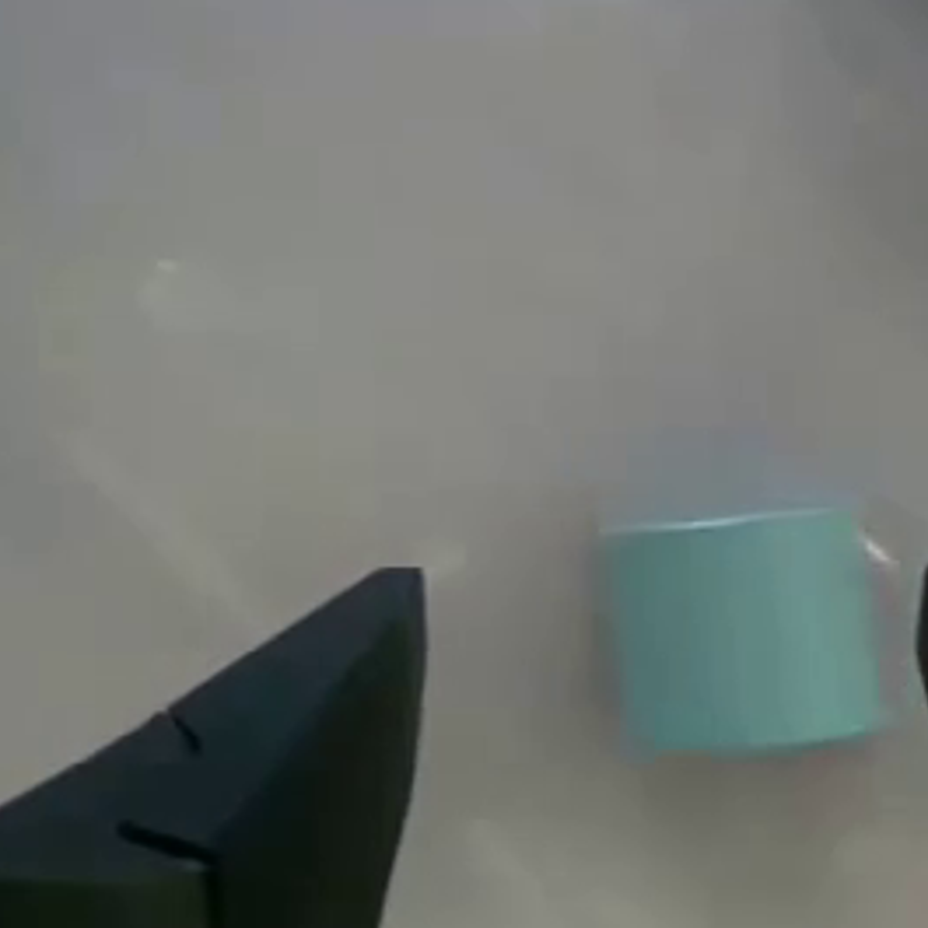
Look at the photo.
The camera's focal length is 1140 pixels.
Question: How wide should I open the fingers to get around the mint-green block at (744, 586) in centimeters? Round it. Say it as you would aloud.
Answer: Four centimetres.

Question: What's the camera depth reading for the mint-green block at (744, 586) in centimeters? Round it. Say it as you would aloud.
Answer: Sixteen centimetres.

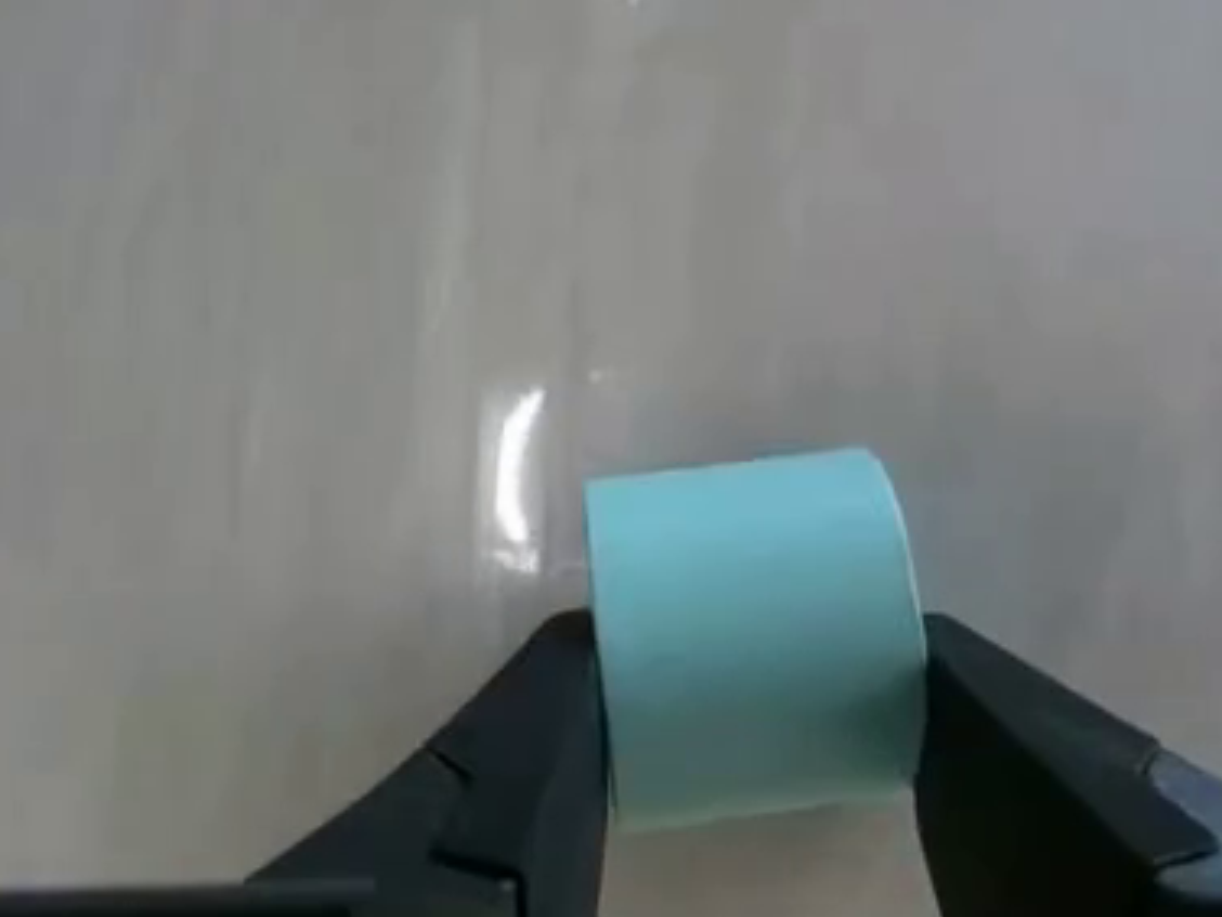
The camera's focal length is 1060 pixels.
Question: What's the camera depth reading for the mint-green block at (755, 586) in centimeters? Round it. Say it as you would aloud.
Answer: Ten centimetres.

